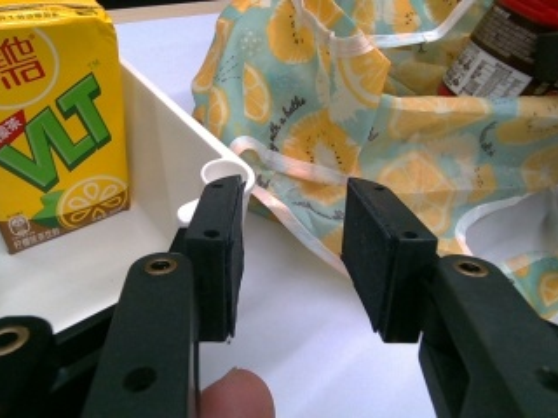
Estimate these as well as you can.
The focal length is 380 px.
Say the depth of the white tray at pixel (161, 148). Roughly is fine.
7 in
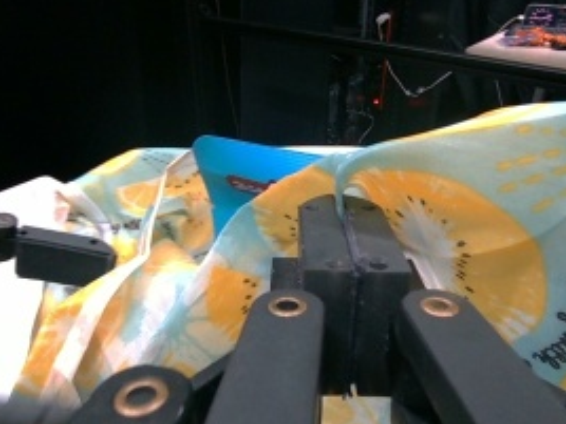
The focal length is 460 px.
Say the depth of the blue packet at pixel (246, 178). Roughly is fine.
8 in
